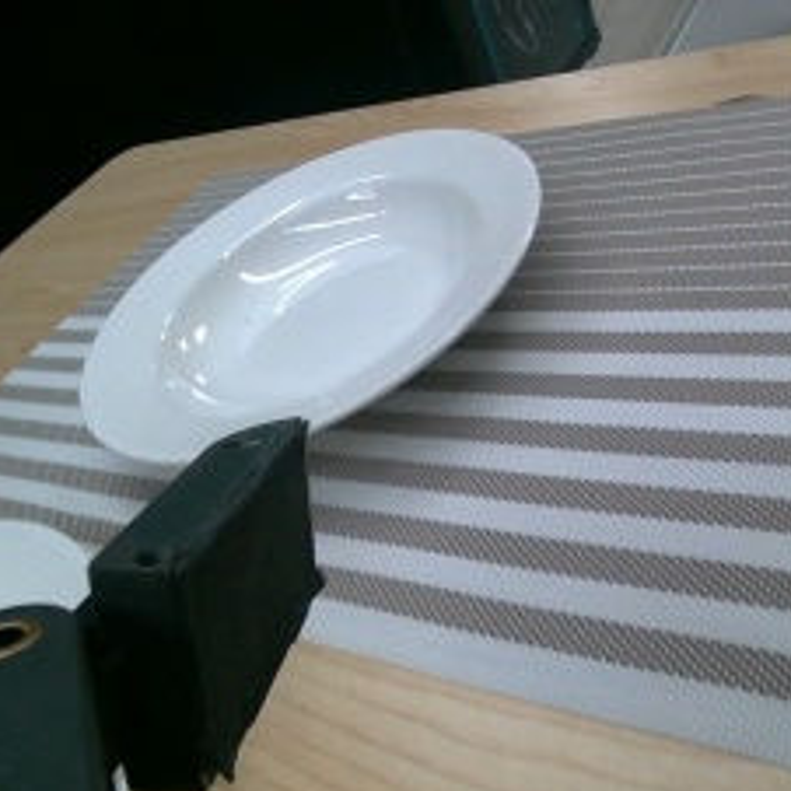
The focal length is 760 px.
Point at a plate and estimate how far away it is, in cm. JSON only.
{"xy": [327, 285], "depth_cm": 36.8}
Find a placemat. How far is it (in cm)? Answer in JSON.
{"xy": [568, 498], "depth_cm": 23.9}
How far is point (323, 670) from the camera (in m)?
0.228
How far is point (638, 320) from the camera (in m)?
0.283
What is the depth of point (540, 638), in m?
0.210
